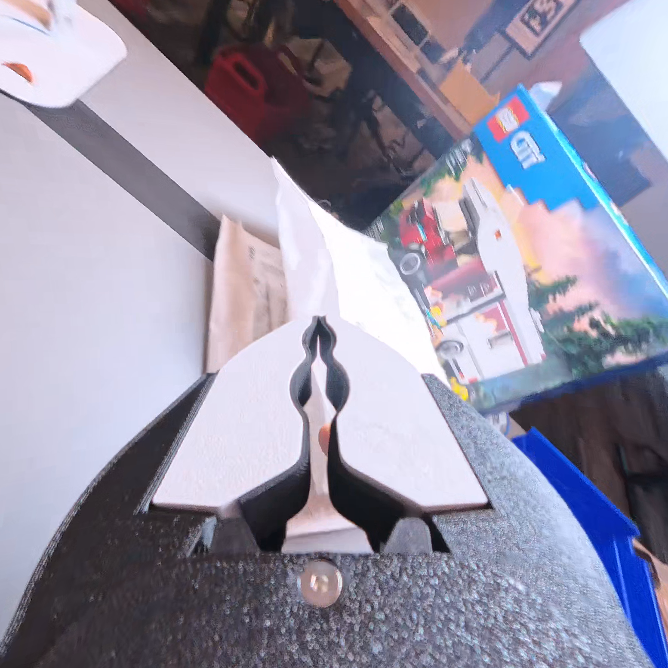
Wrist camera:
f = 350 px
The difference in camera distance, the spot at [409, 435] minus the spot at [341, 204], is -174.2 centimetres.
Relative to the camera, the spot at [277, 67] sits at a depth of 162.8 centimetres.
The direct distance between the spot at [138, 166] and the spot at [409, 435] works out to 34.8 centimetres.
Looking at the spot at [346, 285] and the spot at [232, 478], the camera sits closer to the spot at [232, 478].
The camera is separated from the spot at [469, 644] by 4.4 centimetres.
